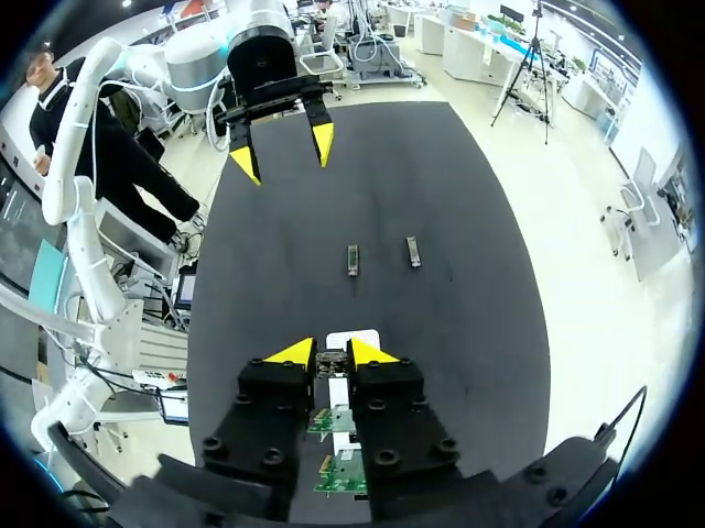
The distance between the lens and the held module at column 332, row 366 is 5 inches.
The spot at pixel column 252, row 404 appears at a camera distance of 3 inches.
From the lens, the spot at pixel column 140, row 254 is about 46 inches away.
The distance from the camera to the spot at pixel column 358, row 155 is 19 inches.
